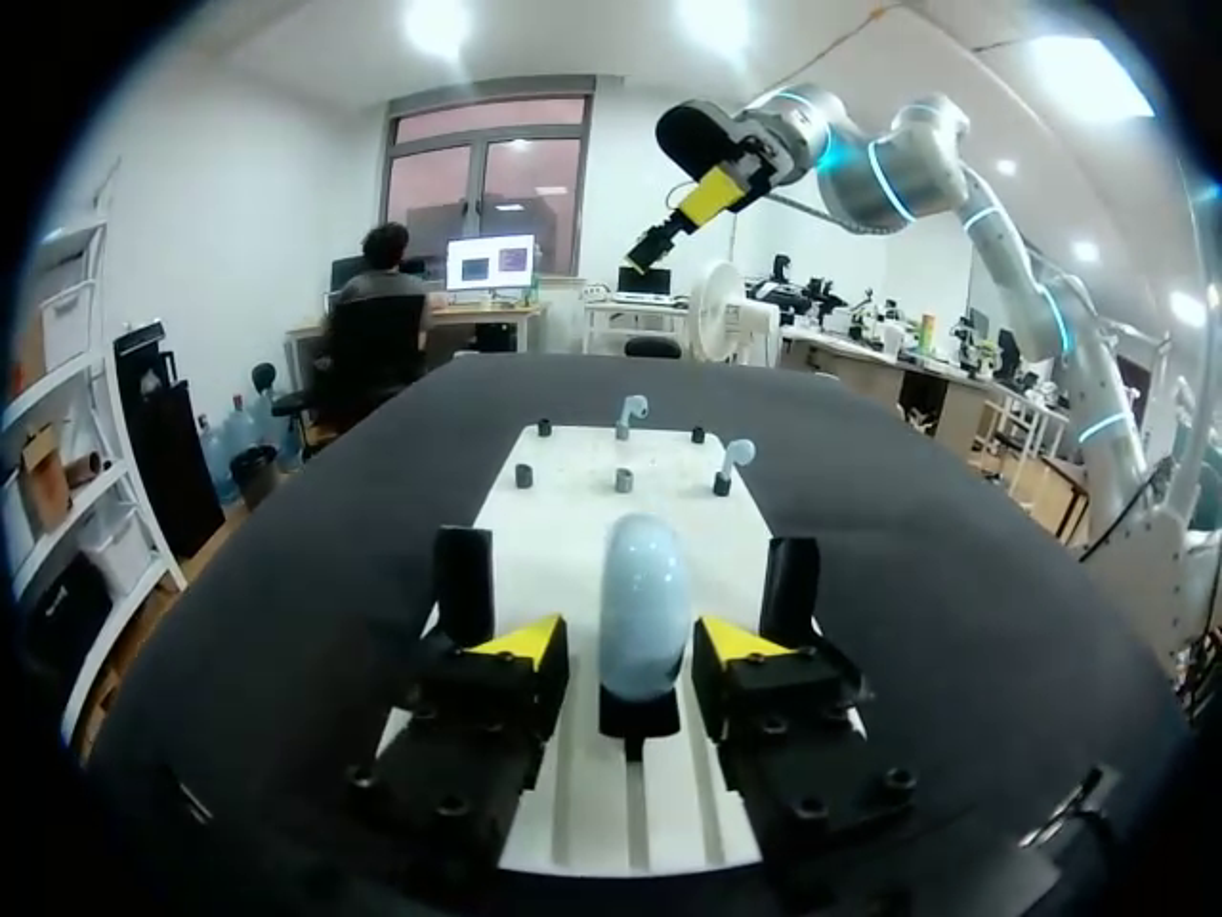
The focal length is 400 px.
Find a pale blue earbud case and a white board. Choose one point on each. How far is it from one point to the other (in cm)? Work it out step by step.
Pale blue earbud case: pixel (642, 581), depth ≈ 9.2 cm
White board: pixel (562, 470), depth ≈ 25.8 cm
Difference across the image ≈ 5.2 cm
Depth difference = 25.8 - 9.2 = 16.6 cm
Total distance = √(difference across the image² + depth difference²) = √(5.2² + 16.6²) = 17.4 cm
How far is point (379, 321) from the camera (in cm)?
137.1
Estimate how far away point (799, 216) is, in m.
2.286
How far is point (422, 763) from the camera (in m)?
0.050
